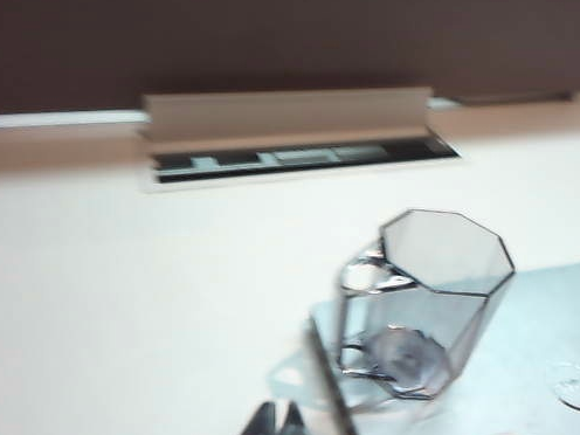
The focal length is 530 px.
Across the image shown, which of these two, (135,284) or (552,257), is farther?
(552,257)

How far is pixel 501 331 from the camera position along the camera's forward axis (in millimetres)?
396

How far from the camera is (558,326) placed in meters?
0.405

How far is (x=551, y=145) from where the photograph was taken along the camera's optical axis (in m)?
0.713

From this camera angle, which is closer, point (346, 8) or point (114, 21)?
point (114, 21)

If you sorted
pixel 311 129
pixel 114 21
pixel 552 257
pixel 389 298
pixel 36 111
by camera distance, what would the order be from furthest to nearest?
pixel 311 129 → pixel 36 111 → pixel 114 21 → pixel 552 257 → pixel 389 298

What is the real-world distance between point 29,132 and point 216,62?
0.728ft

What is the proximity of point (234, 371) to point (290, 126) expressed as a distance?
1.207 feet

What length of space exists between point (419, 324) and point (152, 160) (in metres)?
0.386

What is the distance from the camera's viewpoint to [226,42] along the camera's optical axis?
2.015 ft

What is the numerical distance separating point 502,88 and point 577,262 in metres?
0.371

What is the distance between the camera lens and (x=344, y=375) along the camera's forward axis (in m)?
0.355

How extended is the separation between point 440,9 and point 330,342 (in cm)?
48.8

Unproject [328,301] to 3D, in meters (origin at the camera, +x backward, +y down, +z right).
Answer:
(-0.409, 0.065, 0.029)

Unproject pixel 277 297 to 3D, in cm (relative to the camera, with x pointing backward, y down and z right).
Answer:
(-43.8, 6.6, -1.0)

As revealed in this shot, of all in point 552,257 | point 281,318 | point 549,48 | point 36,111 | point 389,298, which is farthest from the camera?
point 549,48

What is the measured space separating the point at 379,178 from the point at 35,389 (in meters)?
0.394

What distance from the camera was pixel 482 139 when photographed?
71.1 centimetres

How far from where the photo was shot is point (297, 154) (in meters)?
0.636

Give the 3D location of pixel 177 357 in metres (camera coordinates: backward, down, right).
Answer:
(-0.384, 0.098, -0.079)

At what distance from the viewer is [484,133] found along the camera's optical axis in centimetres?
72.6

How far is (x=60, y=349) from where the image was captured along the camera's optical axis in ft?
1.258

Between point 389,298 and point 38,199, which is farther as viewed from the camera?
point 38,199
